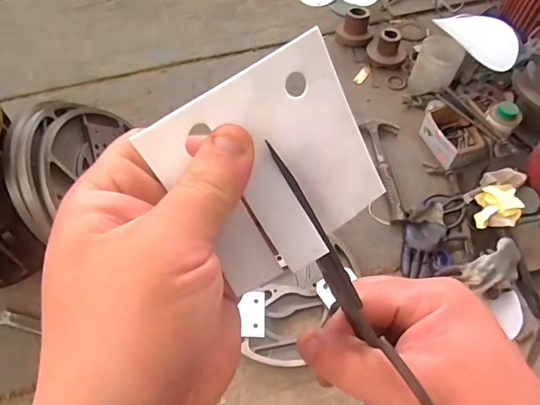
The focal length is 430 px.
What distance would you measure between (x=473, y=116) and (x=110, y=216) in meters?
1.220

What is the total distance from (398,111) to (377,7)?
529mm

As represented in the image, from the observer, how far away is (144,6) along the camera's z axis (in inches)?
58.00

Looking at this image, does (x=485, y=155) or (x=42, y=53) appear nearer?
(x=485, y=155)

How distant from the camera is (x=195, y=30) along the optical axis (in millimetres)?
1383

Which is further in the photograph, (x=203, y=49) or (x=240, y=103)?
(x=203, y=49)

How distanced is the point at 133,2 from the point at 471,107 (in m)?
1.169

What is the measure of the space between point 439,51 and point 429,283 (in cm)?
123.4

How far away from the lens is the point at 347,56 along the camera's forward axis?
1.491m

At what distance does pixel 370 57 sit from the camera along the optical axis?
55.69 inches

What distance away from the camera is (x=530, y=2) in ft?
4.466

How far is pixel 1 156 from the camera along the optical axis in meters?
0.745

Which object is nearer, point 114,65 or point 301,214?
point 301,214

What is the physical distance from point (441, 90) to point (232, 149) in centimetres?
126.5

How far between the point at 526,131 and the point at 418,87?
1.086 ft

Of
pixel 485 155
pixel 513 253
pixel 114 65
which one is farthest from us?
pixel 114 65

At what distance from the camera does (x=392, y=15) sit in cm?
158.5

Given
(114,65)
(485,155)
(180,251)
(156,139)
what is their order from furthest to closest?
(114,65) → (485,155) → (156,139) → (180,251)

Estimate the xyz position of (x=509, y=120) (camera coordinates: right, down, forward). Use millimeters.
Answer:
(644, -220, 1161)

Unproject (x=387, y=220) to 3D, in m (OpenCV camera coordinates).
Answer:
(0.288, 0.046, 1.060)

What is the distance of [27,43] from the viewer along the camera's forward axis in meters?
1.416

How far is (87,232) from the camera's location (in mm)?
156

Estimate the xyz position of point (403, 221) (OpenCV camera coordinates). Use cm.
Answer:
(32.3, 4.6, 104.3)
